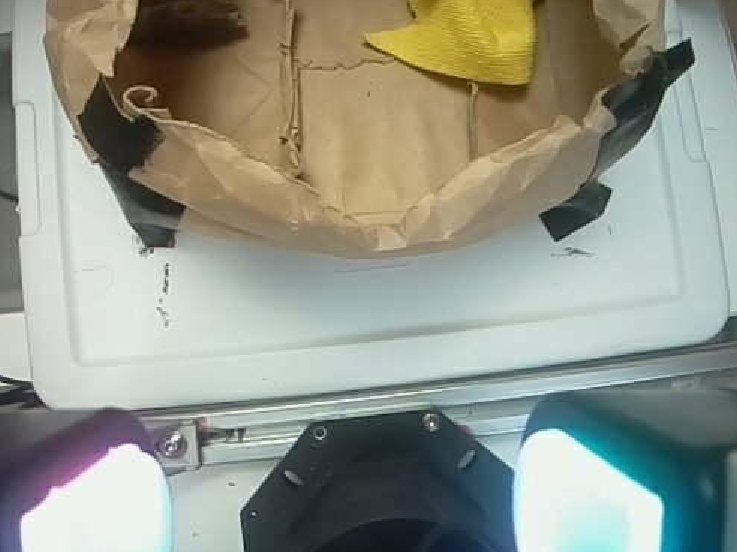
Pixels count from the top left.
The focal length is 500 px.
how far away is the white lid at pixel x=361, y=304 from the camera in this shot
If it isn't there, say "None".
about 27.8 cm

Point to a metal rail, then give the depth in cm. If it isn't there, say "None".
x=466, y=400, 27.9 cm

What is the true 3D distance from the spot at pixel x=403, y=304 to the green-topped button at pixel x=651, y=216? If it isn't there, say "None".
None

